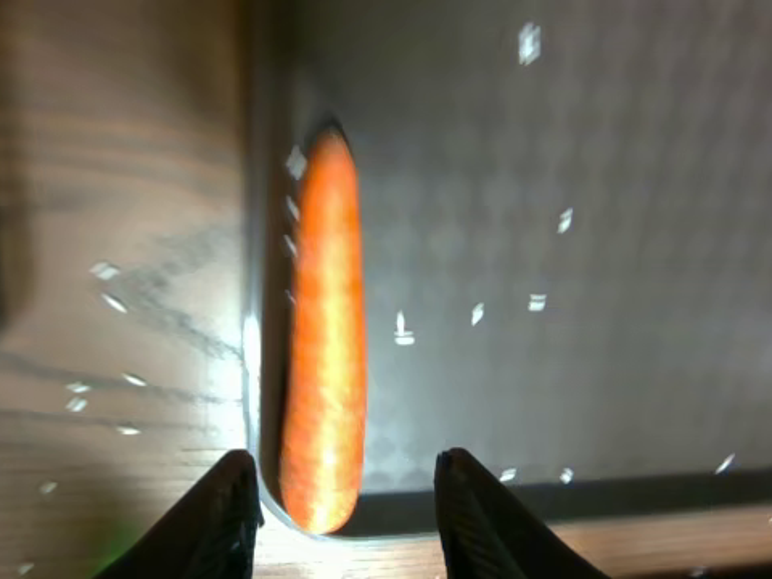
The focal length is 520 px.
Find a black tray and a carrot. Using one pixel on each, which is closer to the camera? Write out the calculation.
Black tray: pixel (655, 393), depth ≈ 22.5 cm
Carrot: pixel (327, 404), depth ≈ 17.0 cm
Depths: 17.0 < 22.5
Closer: carrot
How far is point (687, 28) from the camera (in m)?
0.173
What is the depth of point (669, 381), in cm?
22.4
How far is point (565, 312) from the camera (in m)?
0.203
